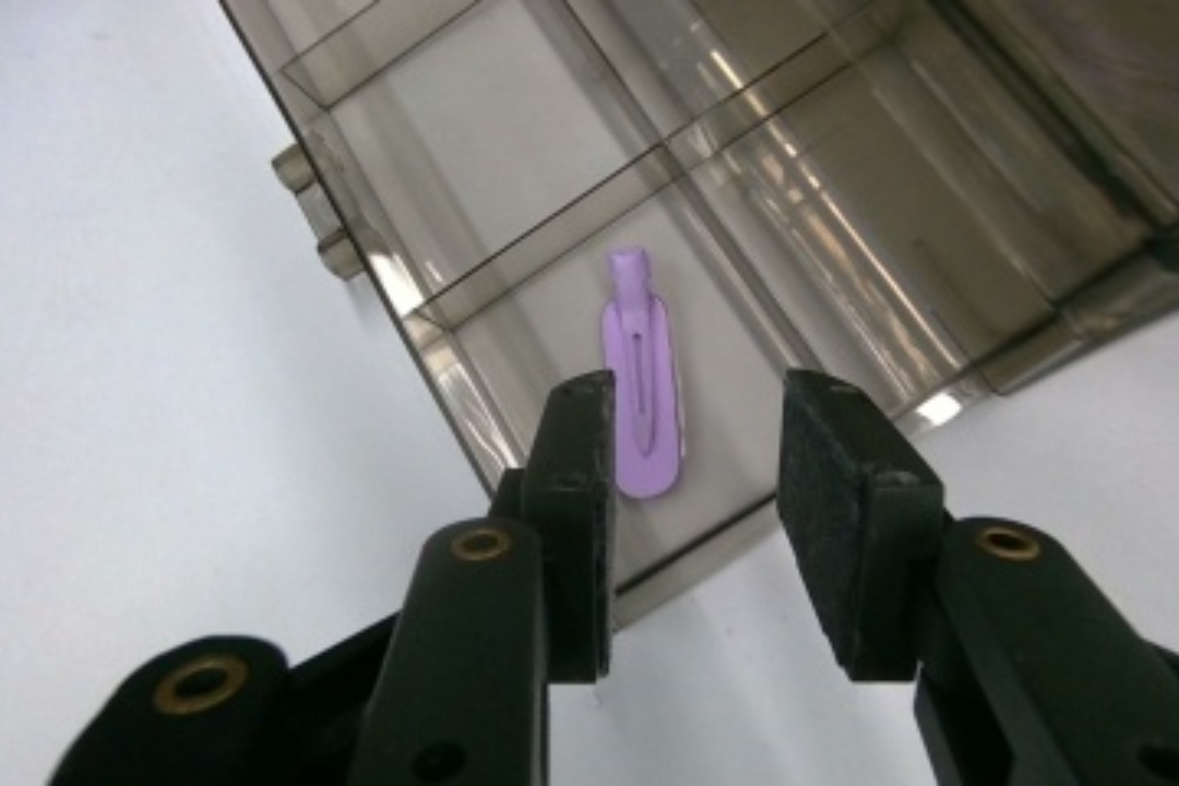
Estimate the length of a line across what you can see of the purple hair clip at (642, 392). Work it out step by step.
Physical size ≈ 5.4 cm
Edge pixels: (629, 250), (653, 497)
Apparent size = √((653 - 629)² + (497 - 250)²) = 248 px
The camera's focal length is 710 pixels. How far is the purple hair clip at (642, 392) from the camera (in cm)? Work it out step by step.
Distance from the camera = focal length × physical size / apparent size = 710 × 5.4 / 248 = 15.5 cm
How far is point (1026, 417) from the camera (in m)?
0.146
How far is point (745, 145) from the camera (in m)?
0.164
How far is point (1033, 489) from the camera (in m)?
0.144
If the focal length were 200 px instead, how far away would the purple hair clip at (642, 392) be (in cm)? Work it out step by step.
Distance from the camera = focal length × physical size / apparent size = 200 × 5.4 / 248 = 4.4 cm
